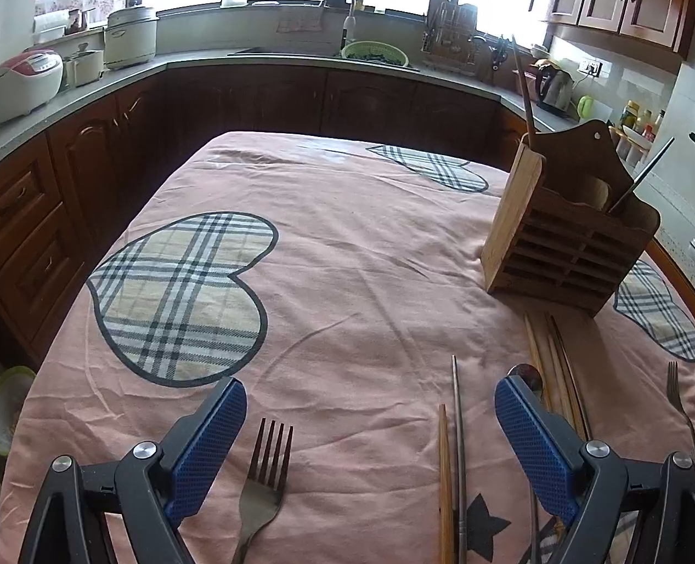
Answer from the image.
[INFO] pixel (249, 149) distance from lens (cm): 49.2
[INFO] viewer distance to pixel (145, 134) (cm): 117.4
[INFO] farthest of pixel (450, 165) and pixel (367, 177): pixel (450, 165)
